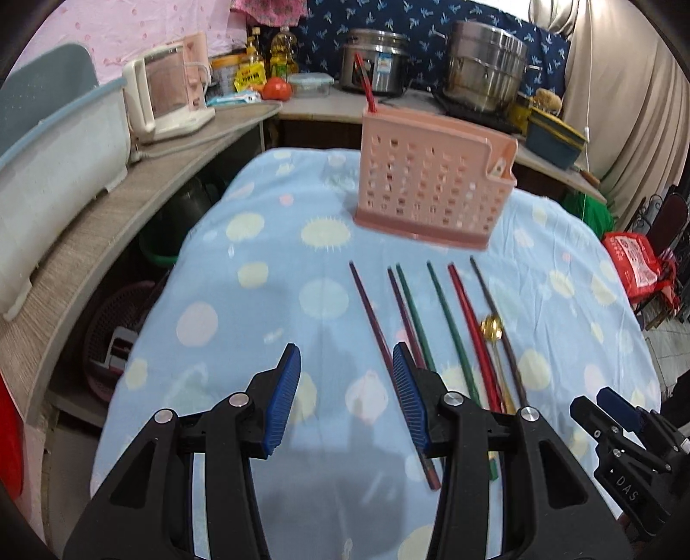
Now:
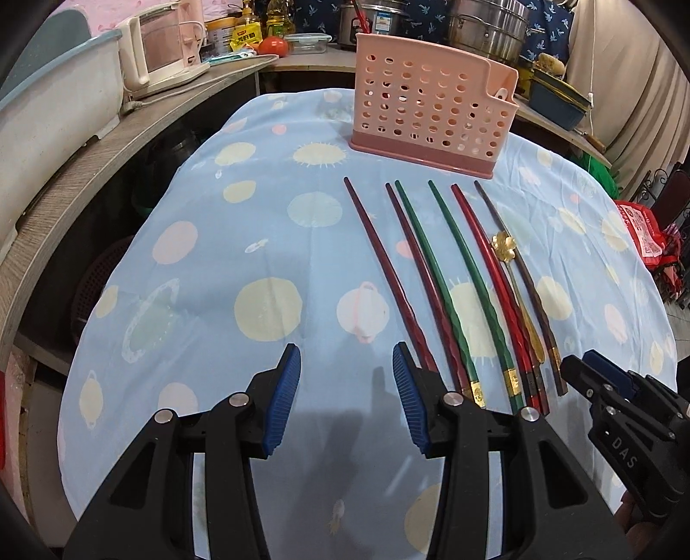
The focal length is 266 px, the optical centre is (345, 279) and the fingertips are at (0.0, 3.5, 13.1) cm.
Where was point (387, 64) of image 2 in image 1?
[391, 147]
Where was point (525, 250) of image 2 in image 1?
[511, 327]
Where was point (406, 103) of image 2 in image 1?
[408, 184]
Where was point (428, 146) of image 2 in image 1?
[428, 224]
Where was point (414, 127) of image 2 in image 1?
[415, 207]
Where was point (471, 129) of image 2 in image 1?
[469, 207]
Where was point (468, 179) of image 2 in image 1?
[463, 255]
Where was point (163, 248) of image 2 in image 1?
[186, 329]
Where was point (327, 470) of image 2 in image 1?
[339, 519]
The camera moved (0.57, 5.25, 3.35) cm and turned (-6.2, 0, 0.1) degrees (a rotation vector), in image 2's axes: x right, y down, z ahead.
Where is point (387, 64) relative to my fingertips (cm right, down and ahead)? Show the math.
Match in image 1: (391, 147)
Lens distortion: too large to triangulate
Depth ≈ 20.0 cm
Right of the camera ≈ 4.2 cm
Down from the camera ≈ -21.6 cm
Offset = (right, down, depth) - fingertips = (4.2, -21.6, 20.0) - (0.0, 3.5, 13.1) = (4.2, -25.1, 6.9) cm
Between the fingers? no
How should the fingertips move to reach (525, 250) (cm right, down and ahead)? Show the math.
Match in image 1: (511, 327)
Lens distortion: too large to triangulate
Depth ≈ 21.6 cm
Right of the camera ≈ 17.5 cm
Down from the camera ≈ -2.8 cm
Offset = (right, down, depth) - fingertips = (17.5, -2.8, 21.6) - (0.0, 3.5, 13.1) = (17.5, -6.3, 8.5) cm
Between the fingers? no
